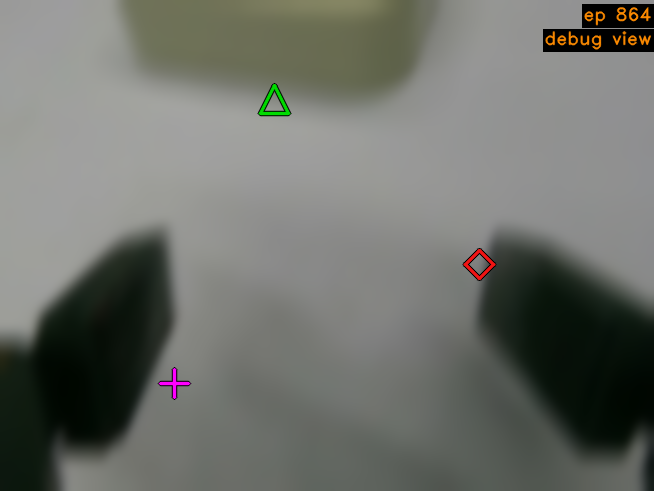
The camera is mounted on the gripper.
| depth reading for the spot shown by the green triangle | 167 mm |
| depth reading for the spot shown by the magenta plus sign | 113 mm |
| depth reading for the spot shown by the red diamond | 126 mm |
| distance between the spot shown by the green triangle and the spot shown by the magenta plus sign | 108 mm |
